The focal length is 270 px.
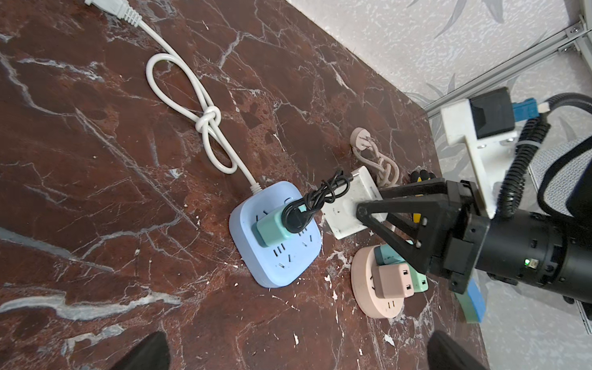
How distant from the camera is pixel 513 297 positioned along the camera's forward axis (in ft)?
2.111

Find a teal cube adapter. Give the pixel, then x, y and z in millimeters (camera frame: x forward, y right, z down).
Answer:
(269, 228), at (251, -25, 39)

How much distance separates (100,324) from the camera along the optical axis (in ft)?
0.648

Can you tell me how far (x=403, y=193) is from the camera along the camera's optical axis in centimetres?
27.8

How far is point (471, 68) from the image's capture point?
2.472ft

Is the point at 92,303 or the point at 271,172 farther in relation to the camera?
the point at 271,172

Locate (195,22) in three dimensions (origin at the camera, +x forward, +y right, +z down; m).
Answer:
(0.348, -0.128, -0.193)

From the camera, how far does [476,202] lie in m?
0.221

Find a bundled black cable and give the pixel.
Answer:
(314,201)

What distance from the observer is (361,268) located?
38.3cm

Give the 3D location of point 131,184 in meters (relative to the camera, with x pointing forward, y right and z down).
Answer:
(0.241, -0.149, 0.000)

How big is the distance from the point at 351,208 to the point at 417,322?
13.24 inches

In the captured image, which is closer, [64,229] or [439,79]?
[64,229]

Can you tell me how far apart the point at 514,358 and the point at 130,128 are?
891 mm

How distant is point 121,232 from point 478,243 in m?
0.285

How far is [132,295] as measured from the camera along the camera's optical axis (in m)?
0.216

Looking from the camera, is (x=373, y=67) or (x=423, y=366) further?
(x=373, y=67)

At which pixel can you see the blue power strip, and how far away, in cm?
[277, 264], 28.0 cm

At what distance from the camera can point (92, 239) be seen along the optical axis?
21.1cm

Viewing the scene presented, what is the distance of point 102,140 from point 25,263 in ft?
0.342
